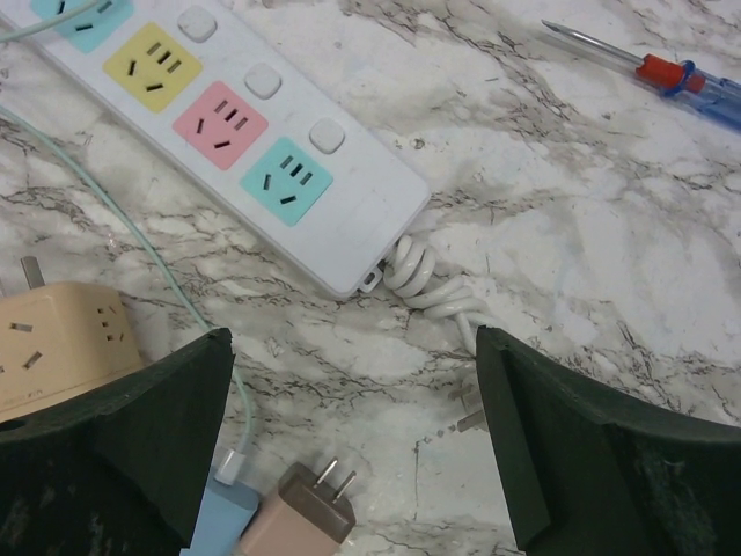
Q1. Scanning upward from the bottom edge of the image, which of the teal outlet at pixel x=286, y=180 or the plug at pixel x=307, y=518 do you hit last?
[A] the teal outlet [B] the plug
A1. A

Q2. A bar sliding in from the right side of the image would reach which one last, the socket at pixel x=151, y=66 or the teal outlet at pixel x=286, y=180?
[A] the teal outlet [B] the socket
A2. B

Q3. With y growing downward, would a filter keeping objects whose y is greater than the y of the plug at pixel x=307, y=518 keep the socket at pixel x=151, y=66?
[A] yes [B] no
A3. B

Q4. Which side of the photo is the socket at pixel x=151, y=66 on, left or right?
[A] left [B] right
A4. A

